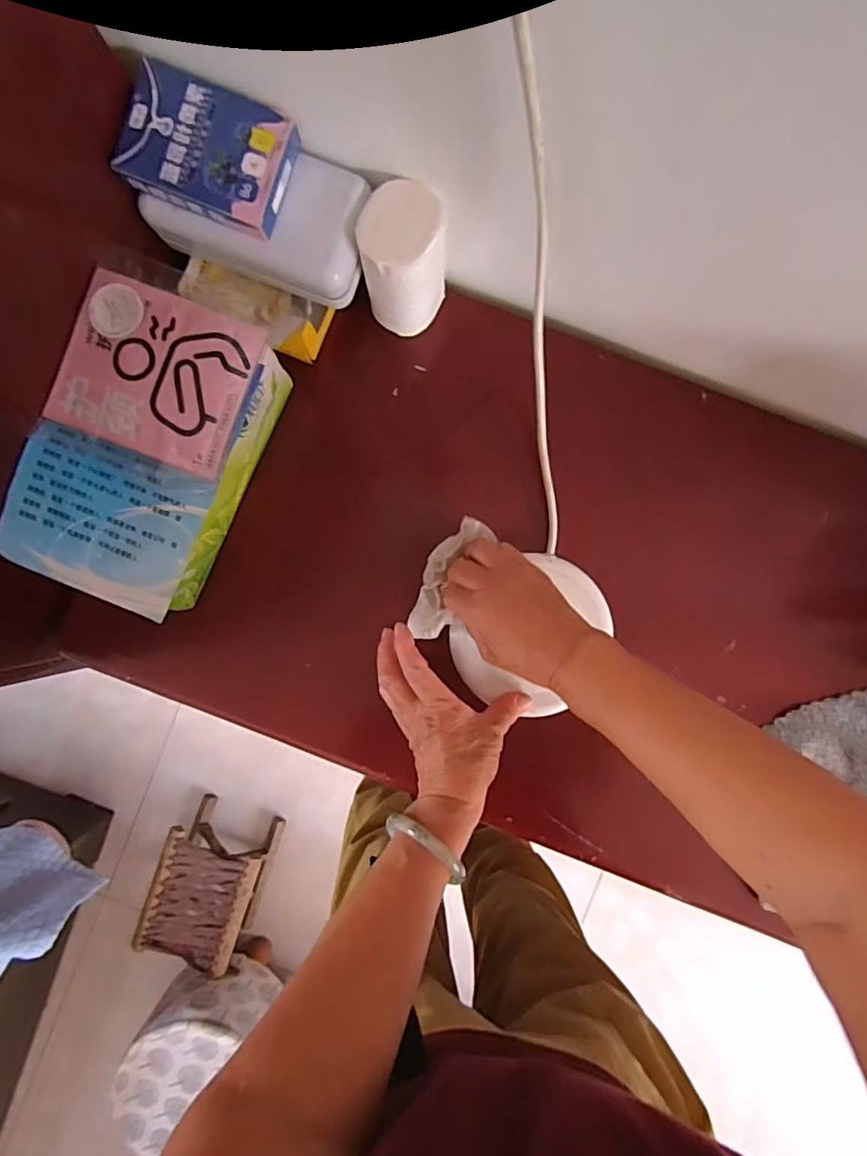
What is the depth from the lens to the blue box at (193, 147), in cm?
38.4
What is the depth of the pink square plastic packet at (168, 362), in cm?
40.0
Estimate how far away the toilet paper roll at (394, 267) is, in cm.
44.7
